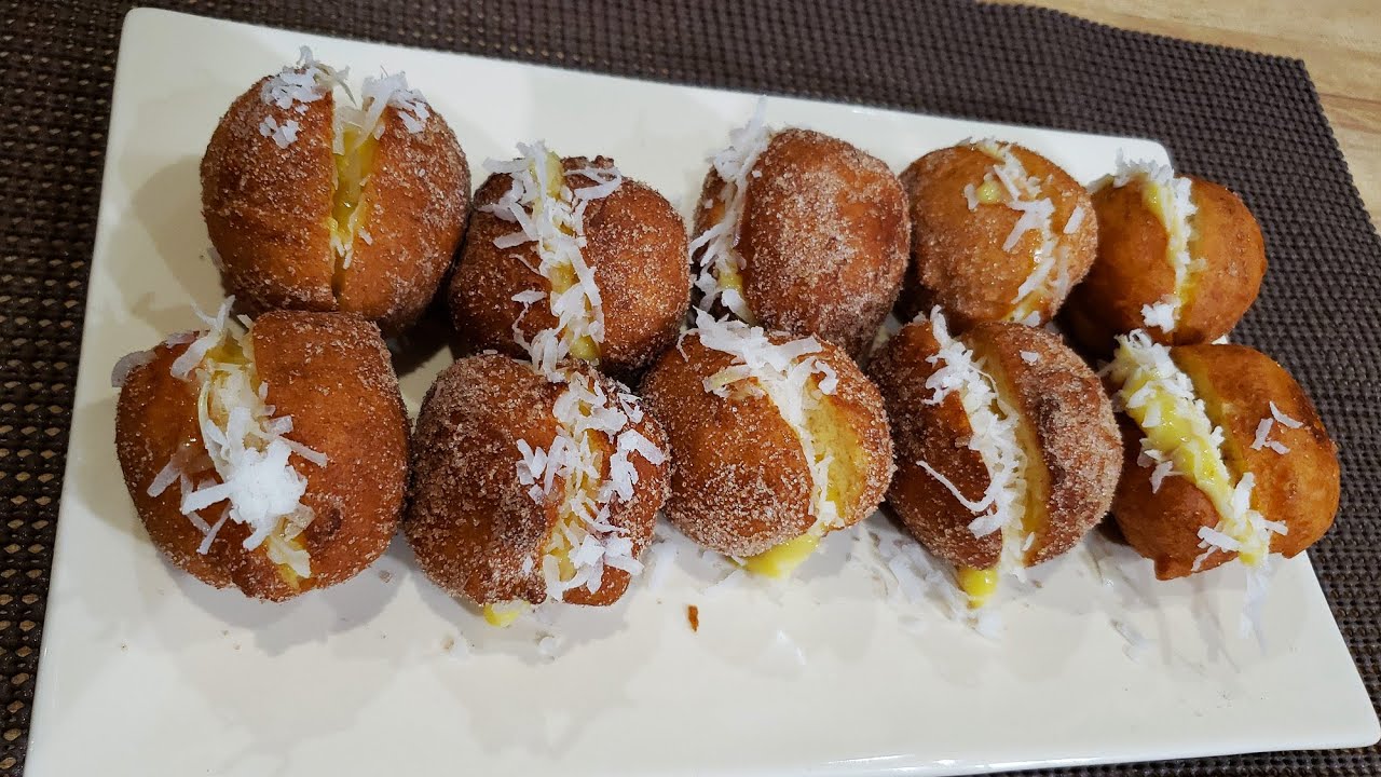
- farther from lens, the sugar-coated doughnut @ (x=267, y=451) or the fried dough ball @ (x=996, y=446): the fried dough ball
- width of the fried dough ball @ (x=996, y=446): 0.06 meters
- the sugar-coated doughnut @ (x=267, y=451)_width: 0.06 meters
